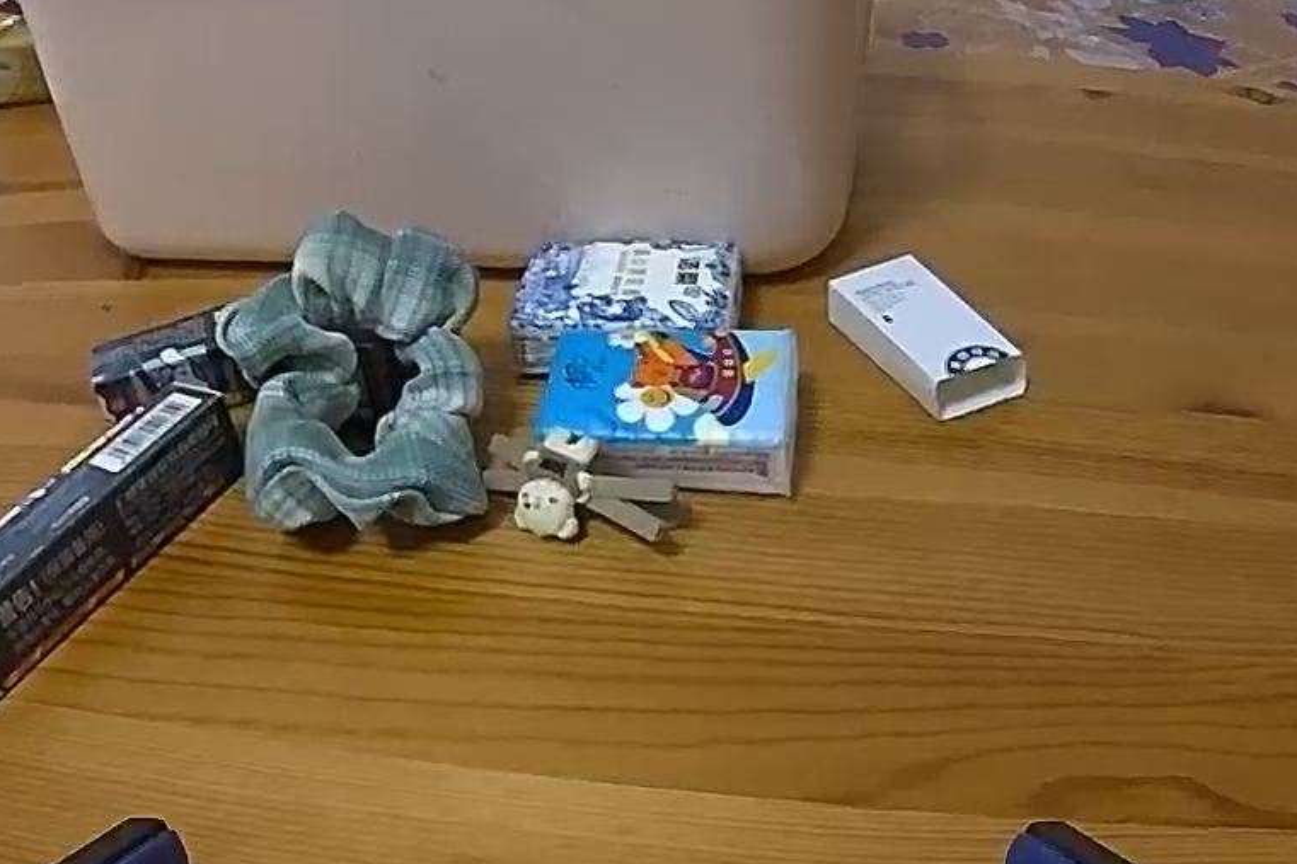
If the photo were rotated 360 degrees, which side would the white box @ [900, 316] end up on, right or left?
Answer:
right
Of the two upright gridlines in a rule-of-thirds overlay, which one, right or left, is closer to the white box @ [900, 316]?
Answer:
right
